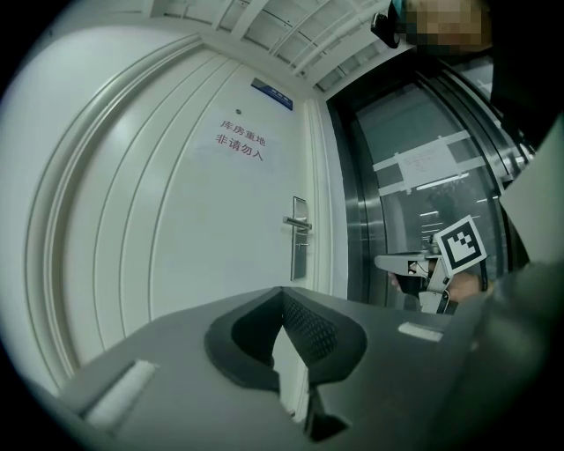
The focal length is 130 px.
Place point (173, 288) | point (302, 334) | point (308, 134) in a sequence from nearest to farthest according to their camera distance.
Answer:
point (302, 334) < point (173, 288) < point (308, 134)

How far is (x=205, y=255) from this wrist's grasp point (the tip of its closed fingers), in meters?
0.300

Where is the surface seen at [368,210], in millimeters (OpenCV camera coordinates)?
(536, -71, 741)

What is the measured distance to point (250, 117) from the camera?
0.480m

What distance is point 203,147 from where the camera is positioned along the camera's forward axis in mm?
350

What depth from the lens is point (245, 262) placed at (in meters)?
0.381

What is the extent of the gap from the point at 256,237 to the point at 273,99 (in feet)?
2.534

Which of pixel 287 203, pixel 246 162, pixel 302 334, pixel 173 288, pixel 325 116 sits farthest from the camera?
pixel 325 116

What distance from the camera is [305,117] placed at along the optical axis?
0.745 metres

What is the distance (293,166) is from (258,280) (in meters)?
0.495

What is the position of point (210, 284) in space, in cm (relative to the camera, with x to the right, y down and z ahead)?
(-19.4, 16.8, 30.9)

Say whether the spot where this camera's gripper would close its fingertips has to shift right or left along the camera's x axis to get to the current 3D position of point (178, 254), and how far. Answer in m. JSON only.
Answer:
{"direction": "left", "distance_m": 0.269}

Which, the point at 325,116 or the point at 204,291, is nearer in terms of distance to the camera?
the point at 204,291

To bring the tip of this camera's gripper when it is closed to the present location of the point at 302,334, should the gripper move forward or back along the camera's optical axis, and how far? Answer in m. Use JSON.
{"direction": "back", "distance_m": 0.035}

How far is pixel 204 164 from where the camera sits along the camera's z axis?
0.348m

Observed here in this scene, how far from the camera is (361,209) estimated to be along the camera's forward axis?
2.361 ft

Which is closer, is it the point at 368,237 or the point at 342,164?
the point at 368,237

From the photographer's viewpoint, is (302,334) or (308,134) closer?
(302,334)

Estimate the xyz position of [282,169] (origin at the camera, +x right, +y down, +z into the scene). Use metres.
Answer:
(-0.001, -0.222, 0.534)

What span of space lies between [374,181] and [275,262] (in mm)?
797

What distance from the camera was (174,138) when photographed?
29.7cm

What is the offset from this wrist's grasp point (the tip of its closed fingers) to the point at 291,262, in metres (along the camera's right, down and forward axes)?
(0.024, 0.096, 0.373)

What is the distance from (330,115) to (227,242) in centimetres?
135.3

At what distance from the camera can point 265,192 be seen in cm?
46.7

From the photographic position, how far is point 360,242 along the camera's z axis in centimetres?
64.4

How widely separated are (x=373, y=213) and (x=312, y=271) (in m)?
0.544

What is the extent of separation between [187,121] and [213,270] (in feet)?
1.606
